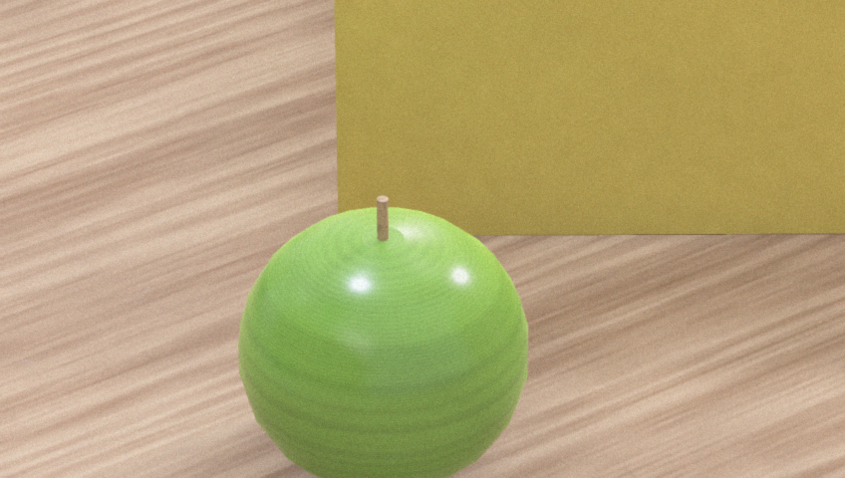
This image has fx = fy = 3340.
est. distance the spot at (x=829, y=142) to the spot at (x=578, y=129) (mm): 61
the spot at (x=747, y=163) distance to camera (mm): 815
point-to-point distance the spot at (x=68, y=106)–the spot at (x=824, y=244) (mm): 203
